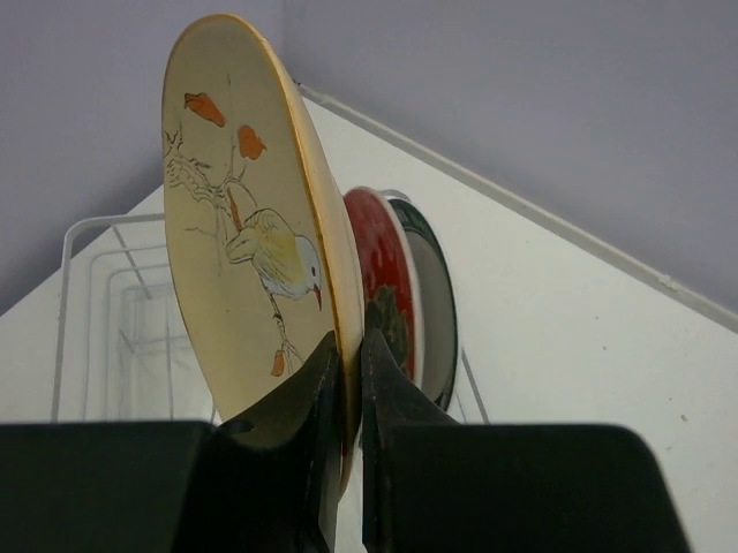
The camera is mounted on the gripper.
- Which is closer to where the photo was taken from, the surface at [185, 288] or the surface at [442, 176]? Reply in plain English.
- In the comparison between the surface at [185, 288] and the surface at [442, 176], the closer to the camera is the surface at [185, 288].
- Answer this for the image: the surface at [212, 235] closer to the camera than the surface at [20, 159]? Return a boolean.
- True
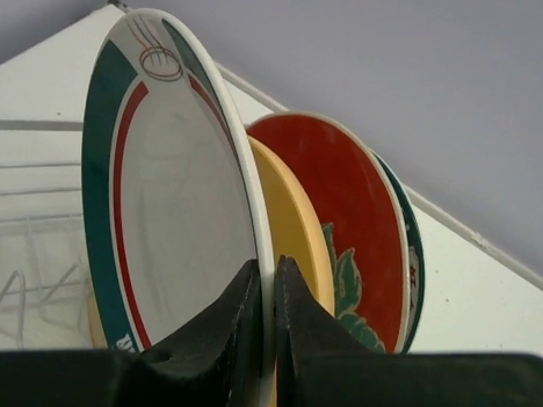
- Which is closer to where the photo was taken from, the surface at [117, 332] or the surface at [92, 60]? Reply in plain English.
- In the comparison between the surface at [117, 332] and the surface at [92, 60], the closer to the camera is the surface at [117, 332].
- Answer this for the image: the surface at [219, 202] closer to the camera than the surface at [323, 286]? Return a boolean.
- True
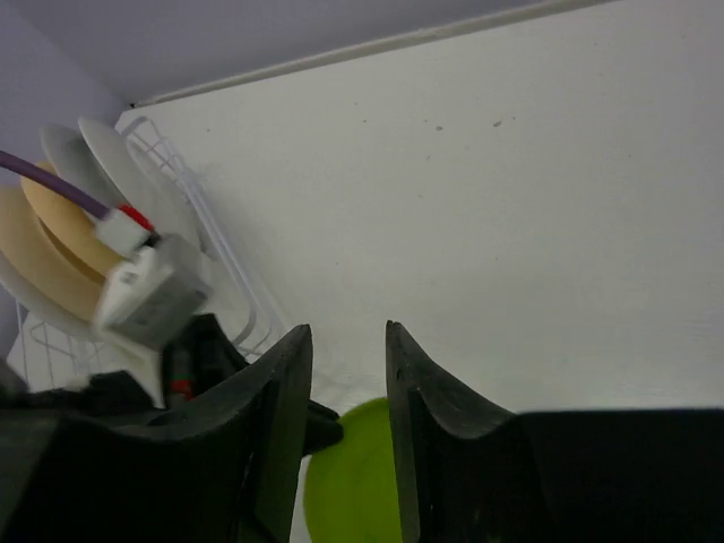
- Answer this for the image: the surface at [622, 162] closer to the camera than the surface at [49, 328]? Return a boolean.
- True
